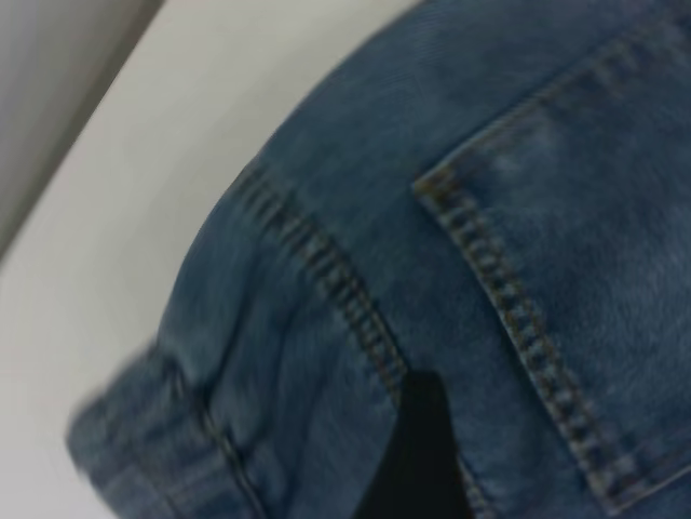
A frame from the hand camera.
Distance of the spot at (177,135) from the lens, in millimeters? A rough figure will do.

252 millimeters.

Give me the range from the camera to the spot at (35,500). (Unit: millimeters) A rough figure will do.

282 millimeters.

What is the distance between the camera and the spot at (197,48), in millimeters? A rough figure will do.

247 millimeters.

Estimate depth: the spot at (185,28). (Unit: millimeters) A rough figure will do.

248 millimeters.

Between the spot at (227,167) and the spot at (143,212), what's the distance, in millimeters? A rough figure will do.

41 millimeters.

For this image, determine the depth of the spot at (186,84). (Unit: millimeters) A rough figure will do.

249 millimeters.

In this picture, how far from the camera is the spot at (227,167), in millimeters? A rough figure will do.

246 millimeters.

